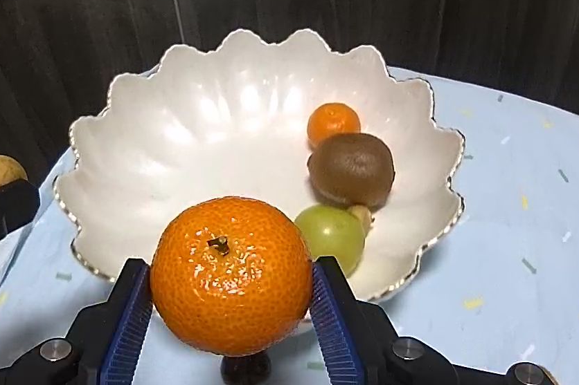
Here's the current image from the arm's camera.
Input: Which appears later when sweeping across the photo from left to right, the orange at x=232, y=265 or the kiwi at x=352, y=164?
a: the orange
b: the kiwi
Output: b
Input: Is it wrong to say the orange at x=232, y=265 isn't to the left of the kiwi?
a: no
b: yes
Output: b
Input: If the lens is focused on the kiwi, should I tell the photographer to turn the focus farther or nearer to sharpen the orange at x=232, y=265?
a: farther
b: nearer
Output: b
